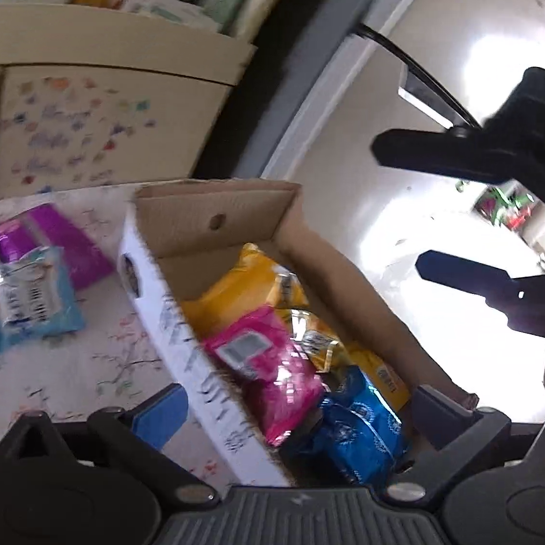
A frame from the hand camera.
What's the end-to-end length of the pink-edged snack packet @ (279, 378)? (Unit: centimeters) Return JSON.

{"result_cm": 7.8}

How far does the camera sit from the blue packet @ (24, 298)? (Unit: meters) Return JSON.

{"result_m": 0.199}

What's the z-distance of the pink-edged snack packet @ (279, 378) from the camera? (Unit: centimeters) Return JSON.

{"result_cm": 21.8}

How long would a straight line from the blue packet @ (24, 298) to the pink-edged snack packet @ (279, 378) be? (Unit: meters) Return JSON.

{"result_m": 0.189}

